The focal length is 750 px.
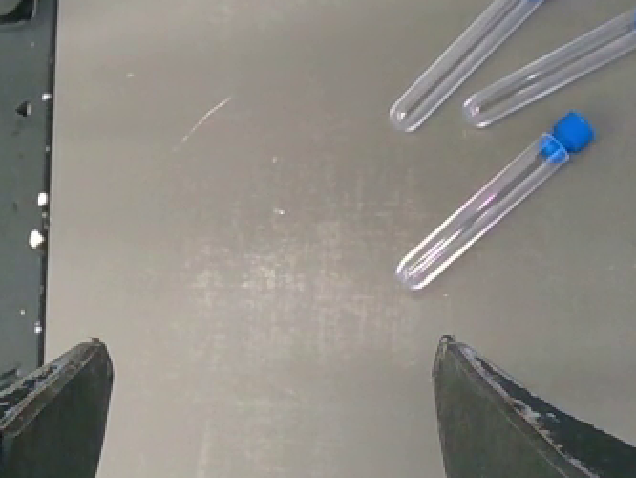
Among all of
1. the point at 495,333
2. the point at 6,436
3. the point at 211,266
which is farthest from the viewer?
the point at 211,266

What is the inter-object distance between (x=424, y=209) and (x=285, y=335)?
73 millimetres

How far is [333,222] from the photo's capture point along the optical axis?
29.5 centimetres

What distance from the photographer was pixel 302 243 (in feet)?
0.97

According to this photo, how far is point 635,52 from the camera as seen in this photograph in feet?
0.92

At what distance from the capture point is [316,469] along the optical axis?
28.9 cm

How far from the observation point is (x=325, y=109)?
299 mm

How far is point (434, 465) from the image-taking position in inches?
11.09

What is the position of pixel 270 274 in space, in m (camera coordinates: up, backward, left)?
(-0.014, -0.298, 0.019)

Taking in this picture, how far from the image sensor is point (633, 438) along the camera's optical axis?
27.1cm

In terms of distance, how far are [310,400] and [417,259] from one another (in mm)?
69

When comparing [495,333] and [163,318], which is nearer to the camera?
[495,333]

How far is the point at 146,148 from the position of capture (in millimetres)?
311

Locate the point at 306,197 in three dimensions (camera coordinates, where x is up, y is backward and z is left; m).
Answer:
(0.016, -0.298, 0.005)

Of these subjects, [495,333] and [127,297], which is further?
[127,297]

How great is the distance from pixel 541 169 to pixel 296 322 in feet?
0.36

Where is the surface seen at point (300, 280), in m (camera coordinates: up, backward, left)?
(-0.016, -0.296, 0.007)

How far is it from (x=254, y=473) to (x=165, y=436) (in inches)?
1.57

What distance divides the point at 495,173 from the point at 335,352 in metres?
0.09

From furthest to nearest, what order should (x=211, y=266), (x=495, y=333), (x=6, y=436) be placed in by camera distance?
(x=211, y=266) → (x=495, y=333) → (x=6, y=436)

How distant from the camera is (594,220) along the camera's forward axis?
0.915 ft

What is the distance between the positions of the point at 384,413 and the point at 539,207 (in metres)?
0.10

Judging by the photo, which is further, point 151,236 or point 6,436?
point 151,236
